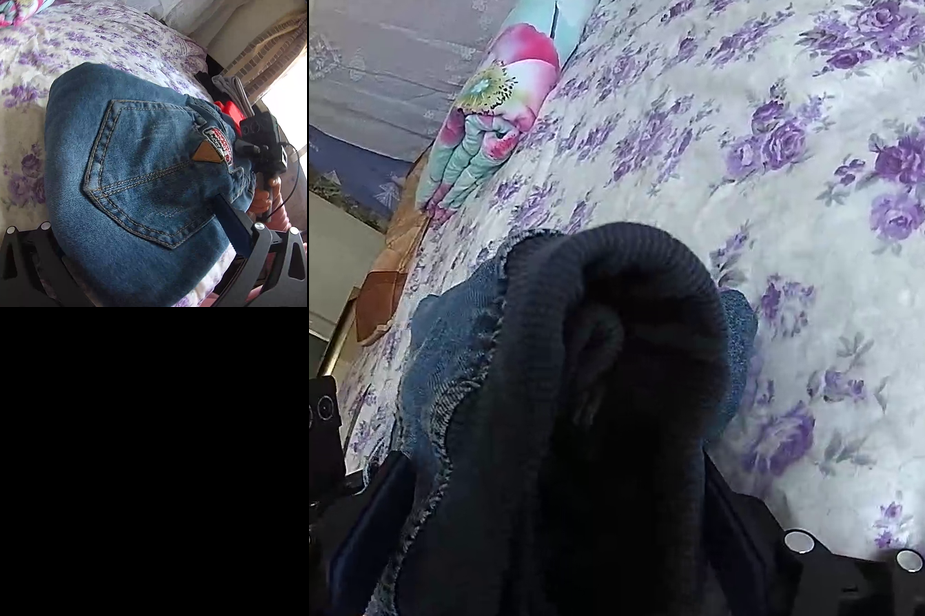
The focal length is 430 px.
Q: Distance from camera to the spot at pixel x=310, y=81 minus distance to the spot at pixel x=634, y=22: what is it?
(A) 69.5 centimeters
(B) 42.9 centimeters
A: B
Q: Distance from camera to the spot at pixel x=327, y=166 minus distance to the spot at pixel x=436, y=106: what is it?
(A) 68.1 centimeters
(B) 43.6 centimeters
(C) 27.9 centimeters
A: B
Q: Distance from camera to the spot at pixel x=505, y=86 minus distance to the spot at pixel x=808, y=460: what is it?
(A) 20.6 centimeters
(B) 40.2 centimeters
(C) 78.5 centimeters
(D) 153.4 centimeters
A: B
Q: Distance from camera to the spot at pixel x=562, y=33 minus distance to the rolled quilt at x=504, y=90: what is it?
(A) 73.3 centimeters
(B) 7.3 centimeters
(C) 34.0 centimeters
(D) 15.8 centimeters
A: B
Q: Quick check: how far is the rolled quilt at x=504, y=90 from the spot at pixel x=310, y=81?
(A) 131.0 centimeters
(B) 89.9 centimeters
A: B
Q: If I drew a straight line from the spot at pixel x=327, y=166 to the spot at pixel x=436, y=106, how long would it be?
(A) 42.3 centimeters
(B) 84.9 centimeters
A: B
